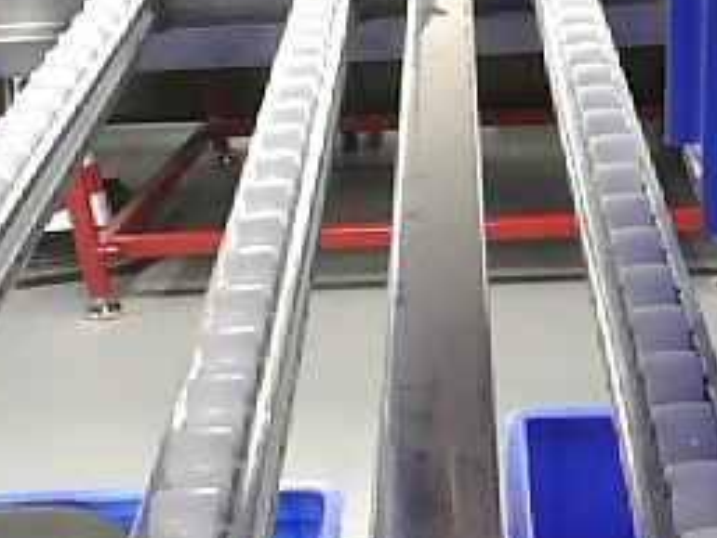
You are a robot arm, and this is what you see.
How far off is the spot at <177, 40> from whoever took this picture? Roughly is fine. 114 cm.
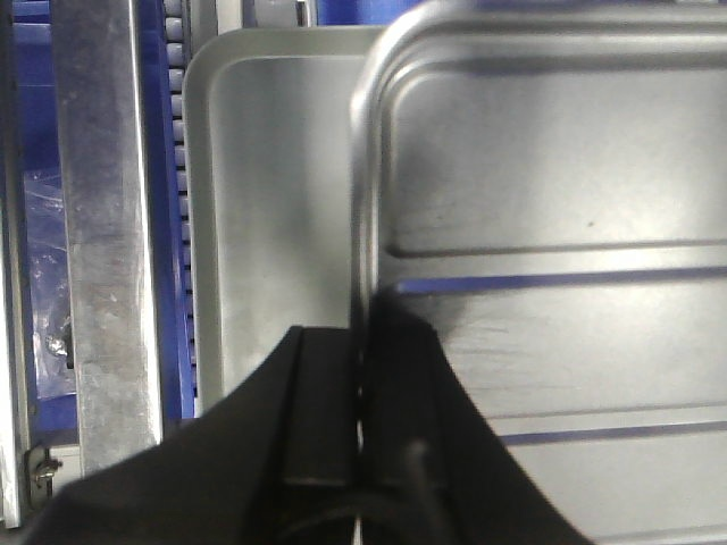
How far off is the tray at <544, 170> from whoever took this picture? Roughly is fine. 13 cm.
